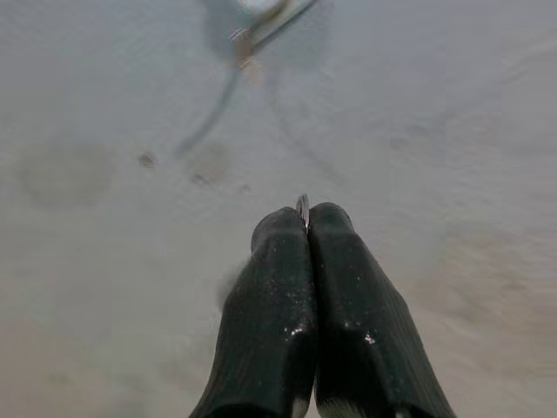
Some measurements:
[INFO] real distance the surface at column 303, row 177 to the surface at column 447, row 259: 3.1 inches
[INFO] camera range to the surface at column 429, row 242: 6.5 inches
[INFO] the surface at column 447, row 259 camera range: 6.5 inches
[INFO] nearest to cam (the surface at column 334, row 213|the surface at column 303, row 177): The surface at column 334, row 213
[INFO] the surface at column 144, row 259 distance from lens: 8.9 inches
